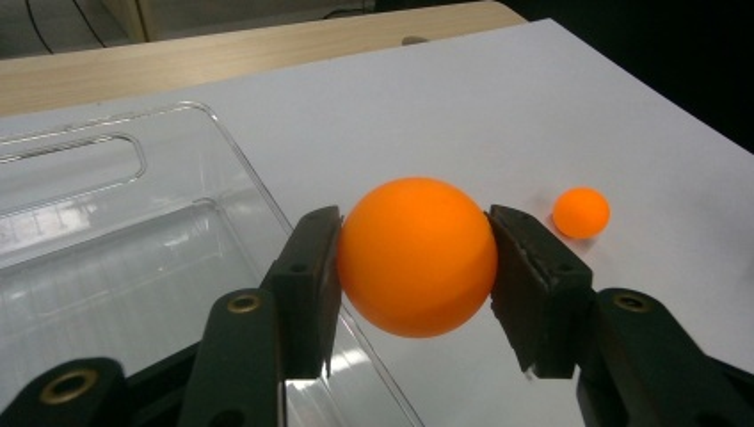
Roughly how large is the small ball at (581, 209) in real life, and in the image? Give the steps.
True size ≈ 3.9 cm
Opposite edges: (581, 187), (581, 239)
Apparent size = 239 - 187 = 52 px
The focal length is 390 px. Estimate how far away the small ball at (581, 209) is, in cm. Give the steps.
Distance from the camera = focal length · true size / apparent size = 390 · 3.9 / 52 = 29.2 cm
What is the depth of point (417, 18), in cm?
52.8
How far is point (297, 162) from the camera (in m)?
0.288
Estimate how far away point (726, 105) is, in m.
0.708
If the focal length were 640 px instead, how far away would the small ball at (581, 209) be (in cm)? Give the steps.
Distance from the camera = focal length · true size / apparent size = 640 · 3.9 / 52 = 48.0 cm
